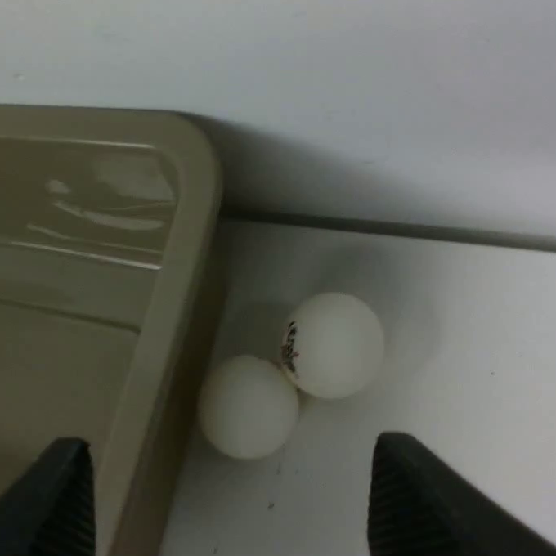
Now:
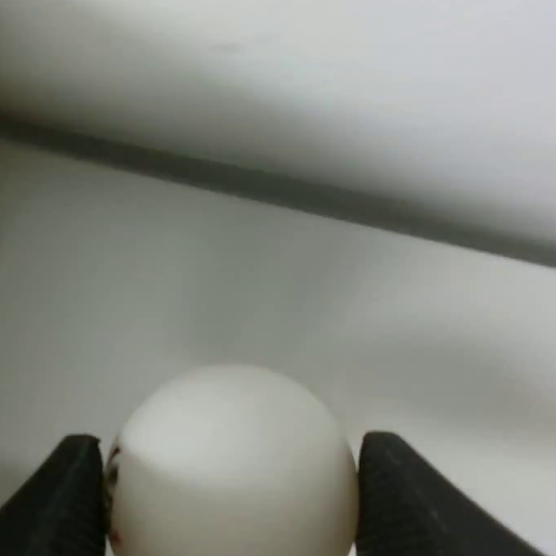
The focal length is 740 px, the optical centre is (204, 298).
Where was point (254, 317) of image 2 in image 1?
[378, 290]
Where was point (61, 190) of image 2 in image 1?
[267, 238]
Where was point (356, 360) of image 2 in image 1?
[433, 305]
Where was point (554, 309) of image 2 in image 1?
[530, 267]
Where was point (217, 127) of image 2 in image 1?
[352, 196]
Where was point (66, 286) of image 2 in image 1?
[274, 287]
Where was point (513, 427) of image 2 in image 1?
[515, 326]
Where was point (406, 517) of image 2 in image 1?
on the gripper
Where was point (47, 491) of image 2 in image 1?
on the gripper
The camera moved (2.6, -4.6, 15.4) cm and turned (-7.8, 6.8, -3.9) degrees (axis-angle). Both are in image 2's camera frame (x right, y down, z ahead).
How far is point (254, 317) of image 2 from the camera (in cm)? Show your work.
Same point in image 1: (378, 290)
Lens distortion: small
Without the rotation = (378, 290) rotated by (7.8, -6.8, 3.9) degrees = (292, 198)
Parallax in y = 198 - 317 = -119 px
Pixels from centre = 198 - 298 = -100 px
Depth = (focal length × move down - pixels from centre × move ahead) / parallax = (740 × (-4.6) - (-100) × 15.4) / (-119) = (-3404 - (-1540)) / (-119) = -1864 / (-119) = 15.7 cm
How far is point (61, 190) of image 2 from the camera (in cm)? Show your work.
Same point in image 1: (267, 238)
Lens distortion: small
Without the rotation = (267, 238) rotated by (7.8, -6.8, 3.9) degrees = (187, 137)
Parallax in x = 187 - 61 = 126 px
Pixels from centre = 187 - 204 = -17 px
Depth = (focal length × move right - pixels from centre × move ahead) / parallax = (740 × 2.6 - (-17) × 15.4) / 126 = (1924 - (-261.8)) / 126 = 2185.8 / 126 = 17.3 cm
